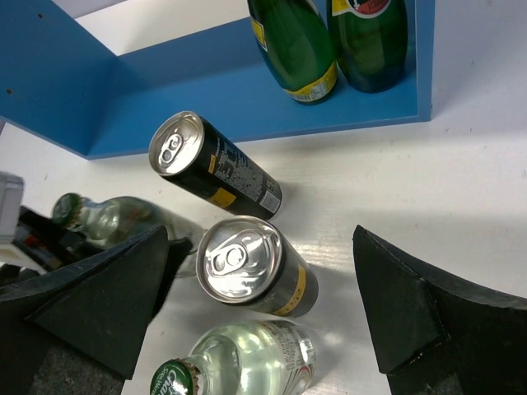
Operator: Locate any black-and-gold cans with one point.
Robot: x=218, y=164
